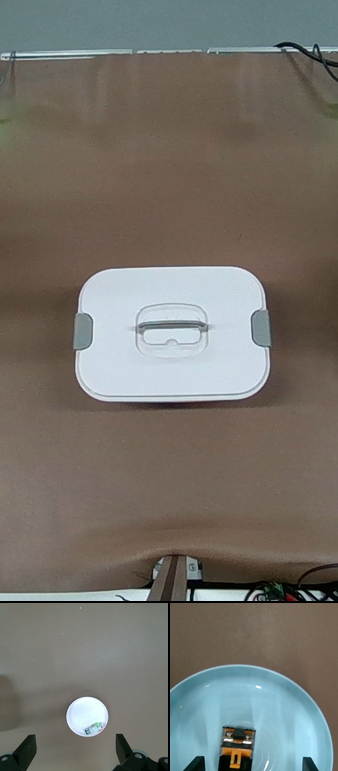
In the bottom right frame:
Please say distance from gripper finger tip until the switch at <236, 764>.
1) 3.0 centimetres 2) 1.7 centimetres
-> 1)
